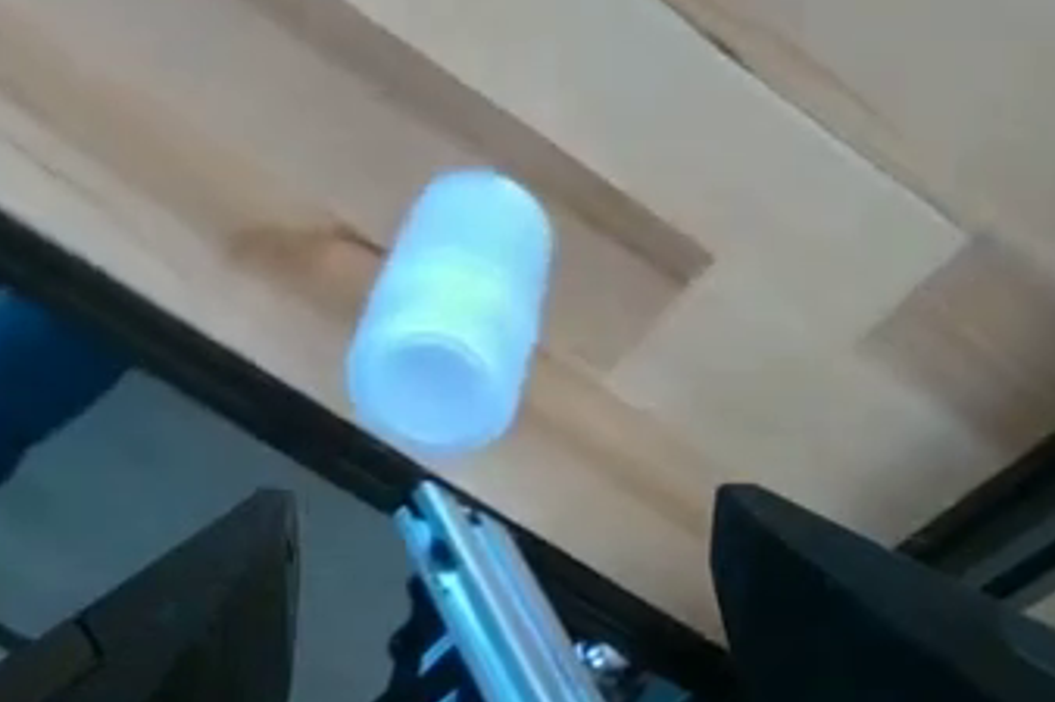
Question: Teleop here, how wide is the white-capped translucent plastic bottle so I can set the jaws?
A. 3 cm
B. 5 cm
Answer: A

